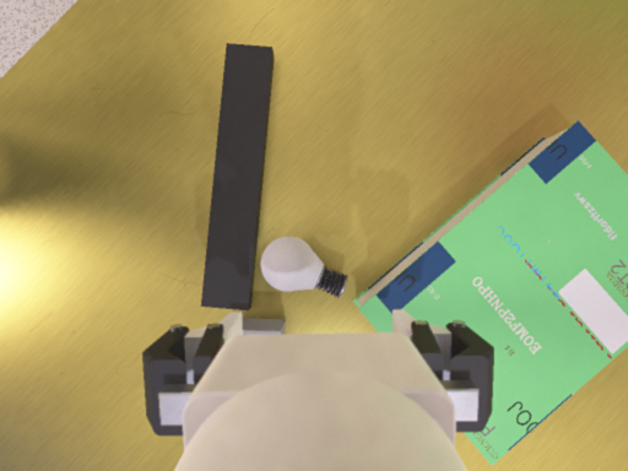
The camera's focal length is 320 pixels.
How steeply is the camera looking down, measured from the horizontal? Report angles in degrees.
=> About 88°
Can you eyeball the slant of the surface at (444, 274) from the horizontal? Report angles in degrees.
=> About 0°
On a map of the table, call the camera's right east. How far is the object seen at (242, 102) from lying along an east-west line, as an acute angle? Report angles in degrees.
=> About 85°
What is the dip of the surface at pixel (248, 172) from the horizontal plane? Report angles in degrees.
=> About 0°
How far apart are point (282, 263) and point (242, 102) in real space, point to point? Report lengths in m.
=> About 0.11 m
